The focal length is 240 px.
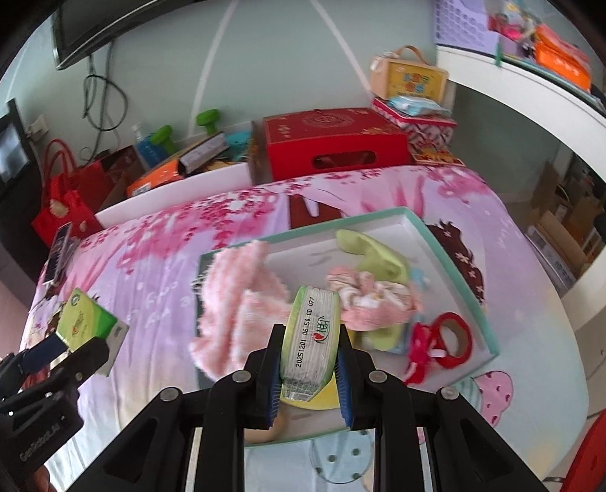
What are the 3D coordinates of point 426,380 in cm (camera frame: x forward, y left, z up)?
(18.5, -12.2, -12.9)

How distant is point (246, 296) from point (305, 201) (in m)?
0.234

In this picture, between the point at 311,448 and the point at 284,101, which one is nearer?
the point at 311,448

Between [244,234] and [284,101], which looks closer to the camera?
[244,234]

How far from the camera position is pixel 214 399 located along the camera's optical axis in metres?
0.061

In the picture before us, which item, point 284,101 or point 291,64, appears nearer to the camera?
point 291,64

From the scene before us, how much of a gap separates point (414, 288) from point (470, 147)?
1.021 m

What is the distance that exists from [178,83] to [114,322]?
707 millimetres

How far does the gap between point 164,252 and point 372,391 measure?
38.2cm

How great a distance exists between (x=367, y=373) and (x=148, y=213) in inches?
21.56

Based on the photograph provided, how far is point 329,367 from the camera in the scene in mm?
90

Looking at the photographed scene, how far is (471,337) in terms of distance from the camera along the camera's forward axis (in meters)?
0.193

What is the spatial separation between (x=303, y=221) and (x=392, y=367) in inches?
9.41

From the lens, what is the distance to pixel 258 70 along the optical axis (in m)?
0.551

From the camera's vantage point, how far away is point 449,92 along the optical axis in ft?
1.750

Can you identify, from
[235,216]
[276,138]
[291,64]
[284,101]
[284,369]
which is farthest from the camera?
[284,101]

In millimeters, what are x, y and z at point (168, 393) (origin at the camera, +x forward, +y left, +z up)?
(61, 46, -49)

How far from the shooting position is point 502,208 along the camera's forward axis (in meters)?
0.343

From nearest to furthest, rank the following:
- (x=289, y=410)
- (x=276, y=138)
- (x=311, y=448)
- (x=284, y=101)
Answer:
(x=311, y=448), (x=289, y=410), (x=276, y=138), (x=284, y=101)

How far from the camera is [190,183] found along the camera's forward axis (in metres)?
0.442

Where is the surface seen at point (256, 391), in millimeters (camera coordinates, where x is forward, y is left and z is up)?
(69, 16, -49)

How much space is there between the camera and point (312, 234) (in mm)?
314

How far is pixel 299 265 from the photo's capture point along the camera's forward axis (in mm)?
301
